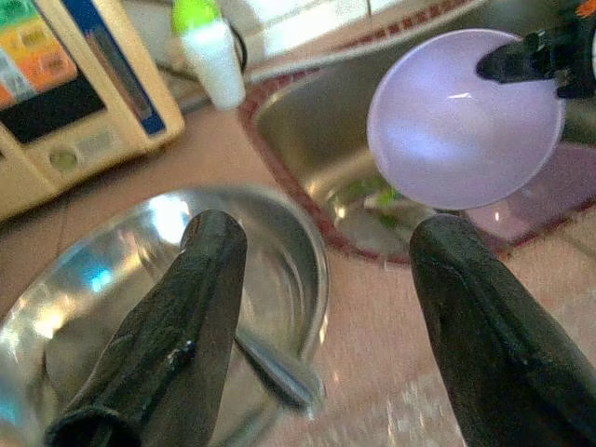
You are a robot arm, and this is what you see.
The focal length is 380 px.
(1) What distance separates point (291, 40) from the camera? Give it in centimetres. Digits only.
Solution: 47.8
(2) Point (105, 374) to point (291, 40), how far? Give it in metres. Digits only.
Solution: 0.495
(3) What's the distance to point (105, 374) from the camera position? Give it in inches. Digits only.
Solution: 2.2
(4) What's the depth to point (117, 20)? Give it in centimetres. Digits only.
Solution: 27.3
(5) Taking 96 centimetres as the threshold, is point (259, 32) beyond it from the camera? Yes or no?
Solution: no
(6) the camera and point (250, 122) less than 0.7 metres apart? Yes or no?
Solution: yes
